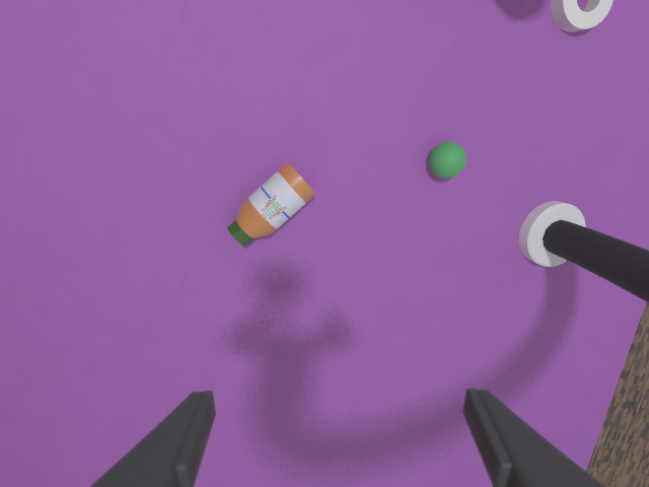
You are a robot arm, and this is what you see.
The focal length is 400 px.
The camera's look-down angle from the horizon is 69 deg.
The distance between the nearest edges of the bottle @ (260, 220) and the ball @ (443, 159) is 14.3 centimetres.
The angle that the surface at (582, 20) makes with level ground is 0 deg.
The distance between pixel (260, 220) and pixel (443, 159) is 22.0 centimetres.
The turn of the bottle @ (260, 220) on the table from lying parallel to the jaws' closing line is 40 deg.
